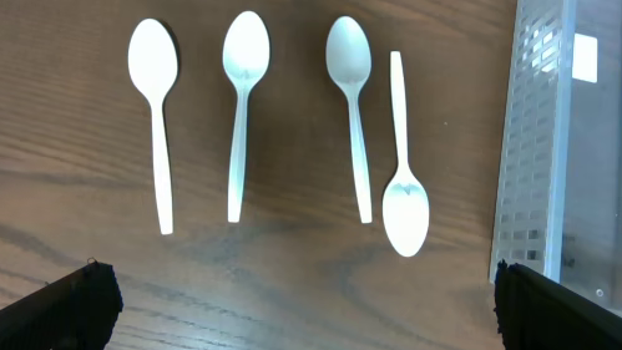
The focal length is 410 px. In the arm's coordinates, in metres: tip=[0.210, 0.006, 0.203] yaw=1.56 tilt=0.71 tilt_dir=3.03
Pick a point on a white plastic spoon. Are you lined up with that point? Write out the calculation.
White plastic spoon: at (151, 50)
Where the gripper would land if lowered vertically: (273, 256)
Offset right in the image ≈ -0.103 m
Offset up in the image ≈ 0.158 m
Image right, in the arm's axes = (cos(yaw), sin(yaw)) = (cos(1.56), sin(1.56)) = (0.011, 1.000)
Image up, in the arm's axes = (-sin(yaw), cos(yaw)) = (-1.000, 0.011)
Move = offset right * image right + offset up * image up = -0.103 * (0.011, 1.000) + 0.158 * (-1.000, 0.011) = (-0.159, -0.101) m
New position = tip + move = (0.210, 0.006) + (-0.159, -0.101) = (0.051, -0.095) m
Distance to move = sqrt((-0.159)^2 + (-0.101)^2) = 0.188 m
Lined up (within 0.02 m)? 0.188 >= 0.02, so no
